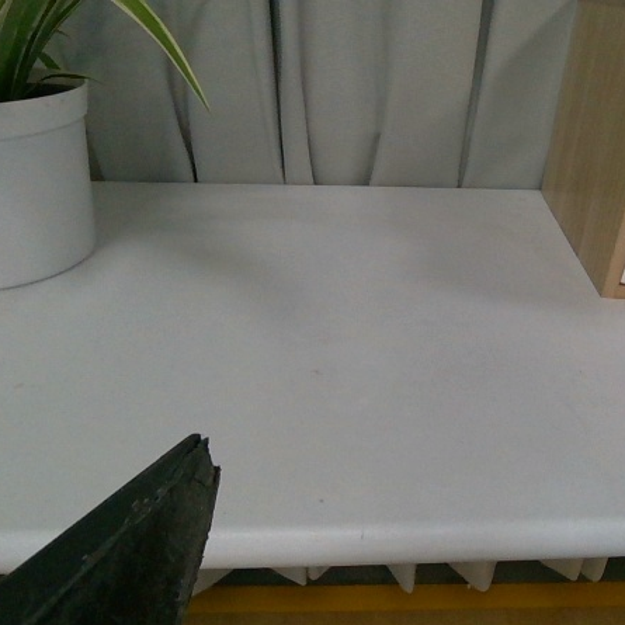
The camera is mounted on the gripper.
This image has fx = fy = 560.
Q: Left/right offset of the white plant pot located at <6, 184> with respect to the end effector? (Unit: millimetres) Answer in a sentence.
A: For the fingers to line up with the white plant pot located at <6, 184>, the hand should shift 276 mm left.
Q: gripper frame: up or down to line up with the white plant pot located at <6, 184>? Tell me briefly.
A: The gripper should go down.
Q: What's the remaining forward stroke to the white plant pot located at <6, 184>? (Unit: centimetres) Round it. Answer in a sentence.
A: The remaining forward travel before the fingers are even with the white plant pot located at <6, 184> is 32 cm.
